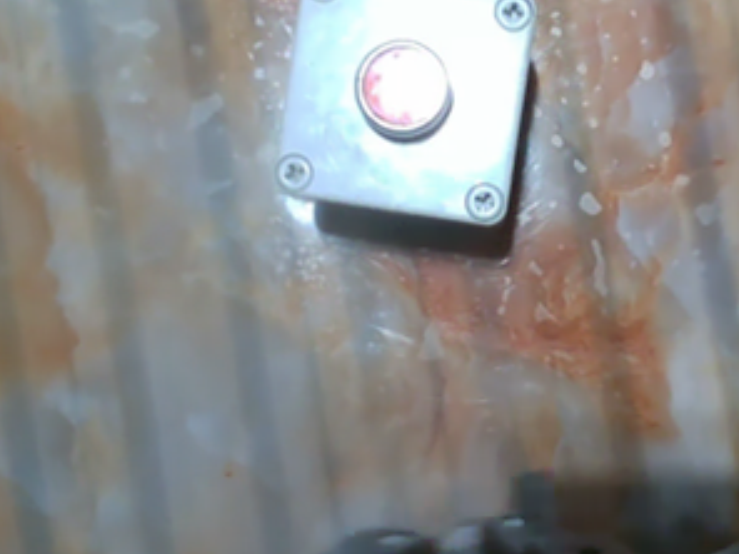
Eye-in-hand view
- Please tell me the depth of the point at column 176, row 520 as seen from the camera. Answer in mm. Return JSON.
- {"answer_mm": 445}
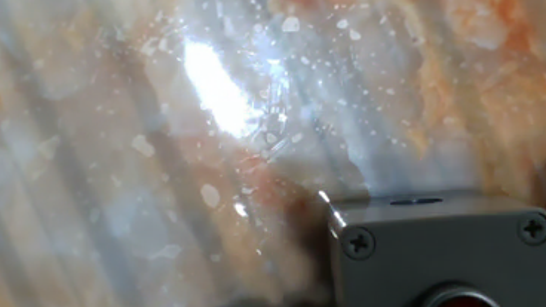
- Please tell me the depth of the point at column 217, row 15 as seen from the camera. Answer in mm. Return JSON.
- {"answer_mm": 313}
